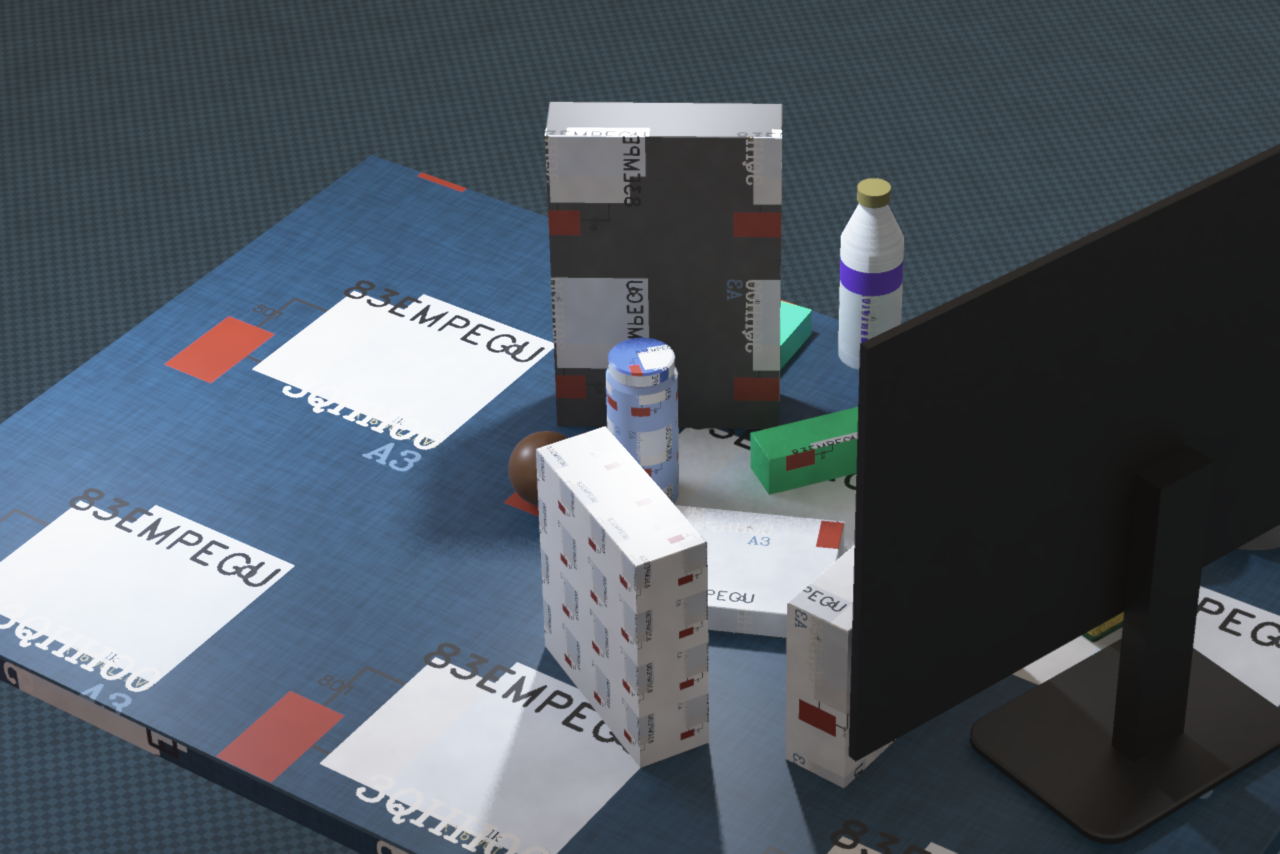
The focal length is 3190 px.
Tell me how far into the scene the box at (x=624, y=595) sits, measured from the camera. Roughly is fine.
2.4 m
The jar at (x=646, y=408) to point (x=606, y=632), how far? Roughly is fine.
0.3 m
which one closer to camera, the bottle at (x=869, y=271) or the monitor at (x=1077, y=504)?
The monitor
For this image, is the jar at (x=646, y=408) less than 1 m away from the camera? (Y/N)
N
